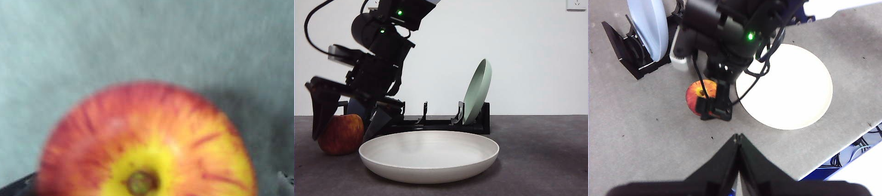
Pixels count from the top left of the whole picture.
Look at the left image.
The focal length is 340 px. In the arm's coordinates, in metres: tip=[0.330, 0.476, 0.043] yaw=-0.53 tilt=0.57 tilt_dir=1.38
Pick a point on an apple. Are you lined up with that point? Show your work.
Apple: at (146, 189)
Spot straight below the gripper: (167, 181)
Offset right in the picture ≈ 0.002 m
Offset up in the picture ≈ -0.001 m
Picture right, in the arm's axes = (cos(yaw), sin(yaw)) = (cos(-0.53), sin(-0.53)) = (0.863, -0.506)
Picture up, in the arm's axes = (-sin(yaw), cos(yaw)) = (0.506, 0.863)
Move = offset right × picture right + offset up × picture up = 0.002 × (0.863, -0.506) + (-0.001) × (0.506, 0.863) = (0.001, -0.002) m
Target = tip + move = (0.330, 0.476) + (0.001, -0.002) = (0.331, 0.474) m
Length of the move = √(0.001² + (-0.002)²) = 0.002 m
Lined up (within 0.02 m)? 0.002 < 0.02, so yes
